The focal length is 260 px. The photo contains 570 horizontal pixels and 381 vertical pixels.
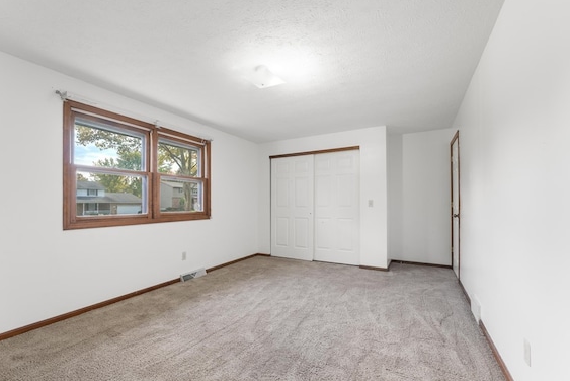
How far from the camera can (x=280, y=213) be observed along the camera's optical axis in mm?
5411

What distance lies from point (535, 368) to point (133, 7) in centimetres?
304

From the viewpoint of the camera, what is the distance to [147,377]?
166 cm

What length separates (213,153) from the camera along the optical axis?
14.5 ft

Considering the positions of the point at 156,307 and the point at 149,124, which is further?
the point at 149,124

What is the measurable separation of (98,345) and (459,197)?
425 centimetres

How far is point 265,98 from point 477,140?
2222mm

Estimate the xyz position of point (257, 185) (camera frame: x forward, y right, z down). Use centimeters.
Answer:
(564, -61, -9)

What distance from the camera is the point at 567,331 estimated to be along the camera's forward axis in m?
1.10

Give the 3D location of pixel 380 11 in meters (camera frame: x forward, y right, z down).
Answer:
(1.78, 0.61, -1.16)

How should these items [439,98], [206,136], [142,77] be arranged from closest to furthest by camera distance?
[142,77] < [439,98] < [206,136]

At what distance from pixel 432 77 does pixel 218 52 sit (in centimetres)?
210

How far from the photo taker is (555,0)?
1.19m

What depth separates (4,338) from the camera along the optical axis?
6.62 ft

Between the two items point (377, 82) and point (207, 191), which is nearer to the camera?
point (377, 82)

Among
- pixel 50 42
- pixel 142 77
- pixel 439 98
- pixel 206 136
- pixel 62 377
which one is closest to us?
pixel 62 377

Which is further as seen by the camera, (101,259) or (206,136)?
(206,136)

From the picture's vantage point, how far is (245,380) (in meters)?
1.67

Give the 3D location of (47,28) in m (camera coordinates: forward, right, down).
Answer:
(1.83, -1.73, -1.17)

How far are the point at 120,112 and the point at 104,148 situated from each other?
0.45 metres

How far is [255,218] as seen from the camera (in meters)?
5.57

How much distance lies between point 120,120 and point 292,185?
10.4 ft

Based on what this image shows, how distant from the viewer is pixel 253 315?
104 inches
